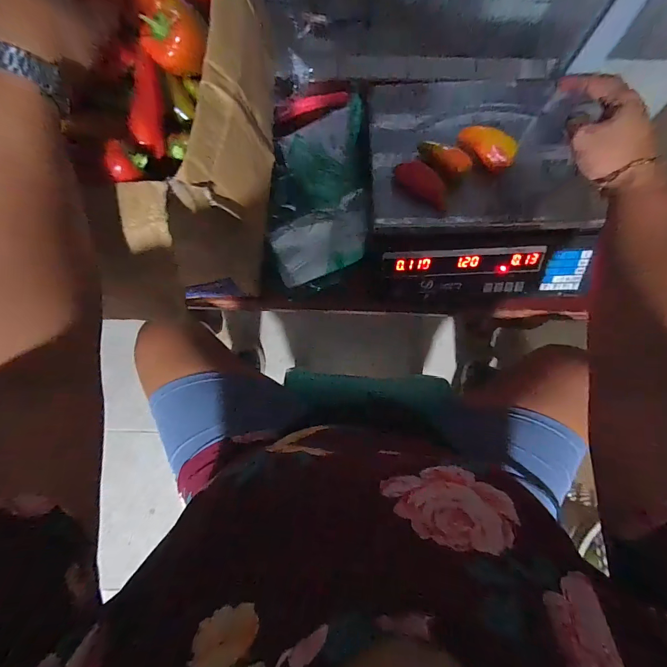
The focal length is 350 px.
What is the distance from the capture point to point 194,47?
307 millimetres

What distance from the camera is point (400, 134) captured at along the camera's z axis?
49.0 cm

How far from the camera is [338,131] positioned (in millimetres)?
618

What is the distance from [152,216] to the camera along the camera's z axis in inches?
11.13

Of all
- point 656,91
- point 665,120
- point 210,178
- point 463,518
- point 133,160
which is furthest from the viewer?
point 656,91

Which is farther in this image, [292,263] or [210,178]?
[292,263]

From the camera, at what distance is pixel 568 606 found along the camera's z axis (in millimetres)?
168

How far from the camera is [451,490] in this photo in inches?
8.93

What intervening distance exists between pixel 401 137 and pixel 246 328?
25.73 inches

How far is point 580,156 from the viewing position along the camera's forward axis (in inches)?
13.47

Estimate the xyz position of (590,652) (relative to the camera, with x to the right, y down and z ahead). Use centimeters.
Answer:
(11.1, 13.7, 14.9)

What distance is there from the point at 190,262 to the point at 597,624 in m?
0.431

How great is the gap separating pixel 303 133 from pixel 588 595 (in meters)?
0.690

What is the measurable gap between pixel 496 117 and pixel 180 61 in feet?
1.358

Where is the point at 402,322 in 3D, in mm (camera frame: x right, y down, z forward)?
(195, -31, 975)

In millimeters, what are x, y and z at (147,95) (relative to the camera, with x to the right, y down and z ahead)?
(-164, -209, 304)

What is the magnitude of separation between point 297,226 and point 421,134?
0.224 metres

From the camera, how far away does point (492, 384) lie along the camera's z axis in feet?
2.915

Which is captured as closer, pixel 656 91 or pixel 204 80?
pixel 204 80

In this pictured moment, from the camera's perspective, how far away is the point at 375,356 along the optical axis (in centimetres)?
97.1

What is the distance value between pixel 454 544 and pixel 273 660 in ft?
0.354

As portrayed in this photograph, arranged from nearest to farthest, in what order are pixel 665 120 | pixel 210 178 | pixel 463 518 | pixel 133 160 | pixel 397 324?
1. pixel 463 518
2. pixel 133 160
3. pixel 210 178
4. pixel 665 120
5. pixel 397 324

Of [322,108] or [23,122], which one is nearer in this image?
[23,122]
